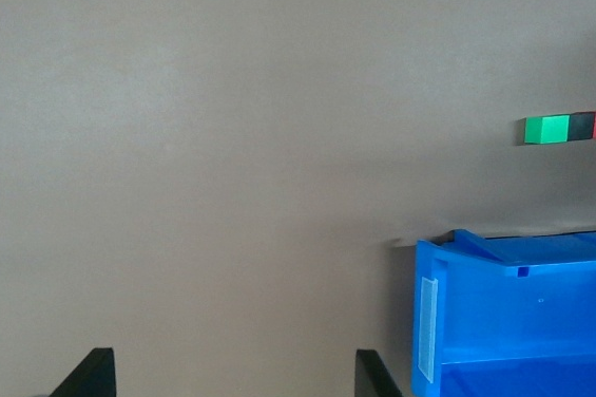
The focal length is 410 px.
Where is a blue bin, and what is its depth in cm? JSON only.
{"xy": [505, 321], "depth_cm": 63.1}
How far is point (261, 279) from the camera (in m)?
0.613
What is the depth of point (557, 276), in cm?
61.4
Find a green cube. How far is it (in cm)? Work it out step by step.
Position in the image: (543, 129)
Endpoints: (547, 116), (547, 143)
Apparent size = 143 - 116 = 27 px
Physical size ≈ 3.5 cm
Depth = focal length × physical size / apparent size = 410 × 3.5 / 27 = 53.1 cm
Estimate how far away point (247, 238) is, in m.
0.599
